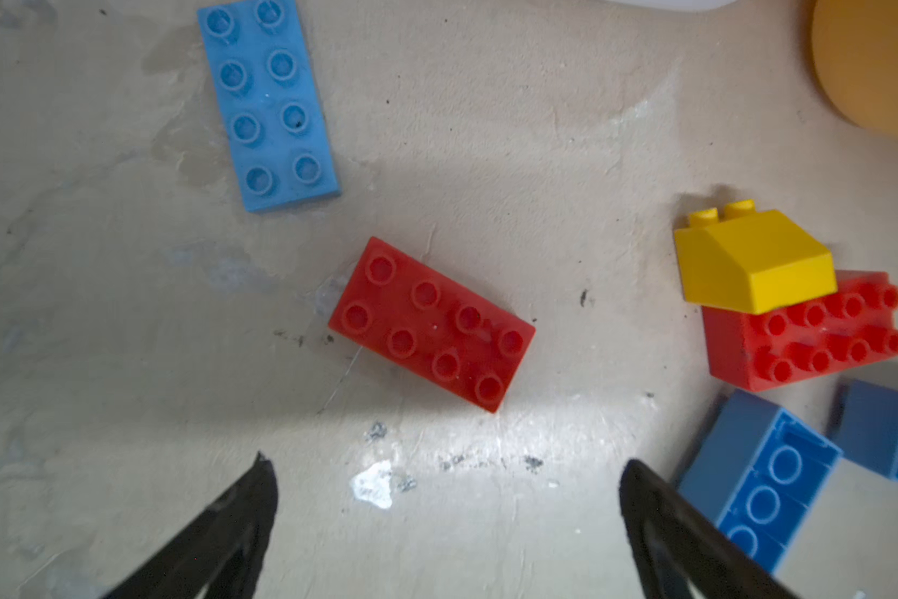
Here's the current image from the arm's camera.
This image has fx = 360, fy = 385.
Using top-left origin pixel coordinates, which of the red block at (405, 310) or the blue brick at (254, 45) has the maximum vertical coordinate? The red block.
When handing tools across in bottom-to-top image order, which of the blue brick at (254, 45) or the red block at (405, 310) passes over first? The red block.
To make the blue brick at (254, 45) bump the red block at (405, 310) by a sideways shove, should the shove go leftward or rightward, as the camera sees it? Rightward.
After turning the image a quarter turn counterclockwise, would the red block at (405, 310) sit above or below the blue brick at (254, 45)? Above.
